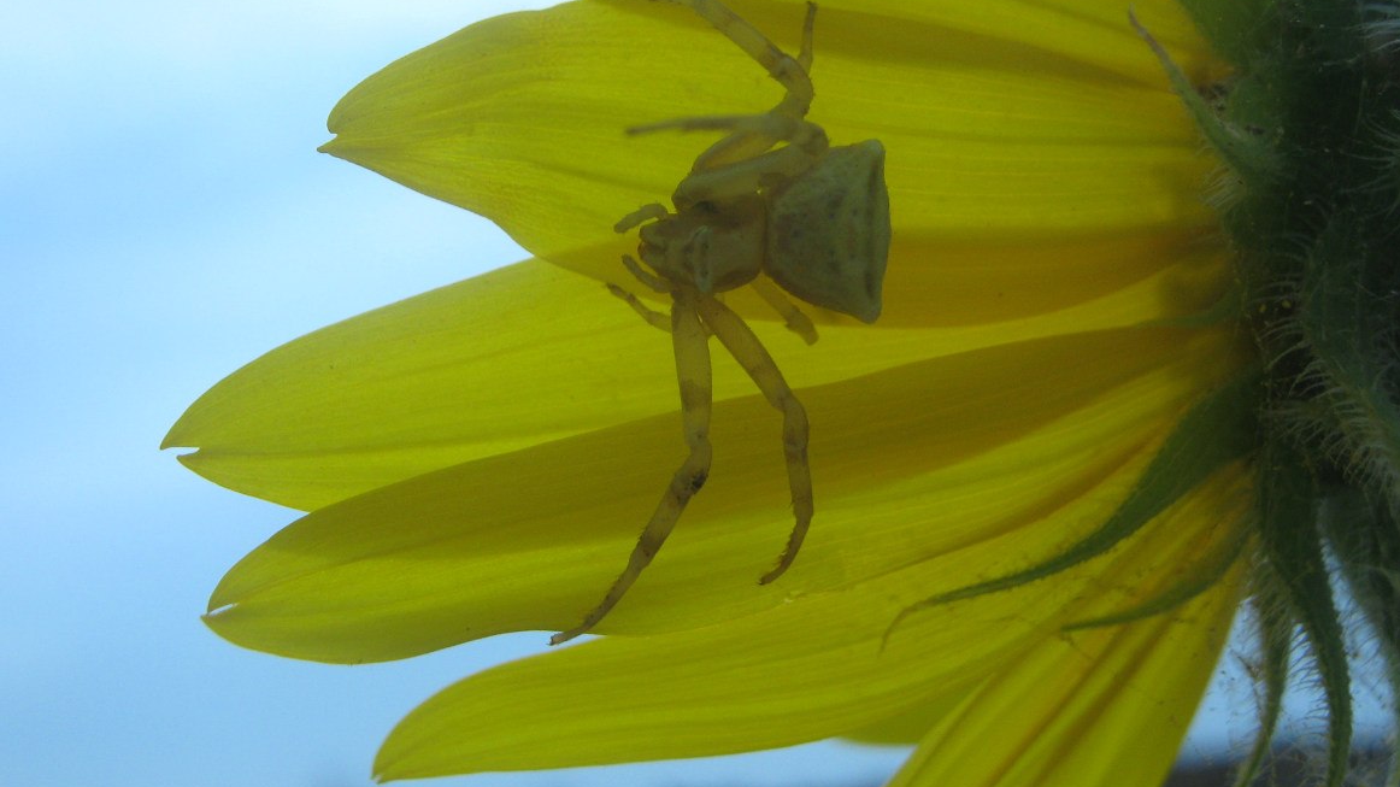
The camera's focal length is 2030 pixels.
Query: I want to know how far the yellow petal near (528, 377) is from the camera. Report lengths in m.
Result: 0.078m
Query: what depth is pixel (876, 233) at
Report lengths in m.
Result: 0.078m
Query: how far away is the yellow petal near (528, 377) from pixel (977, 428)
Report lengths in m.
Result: 0.017m
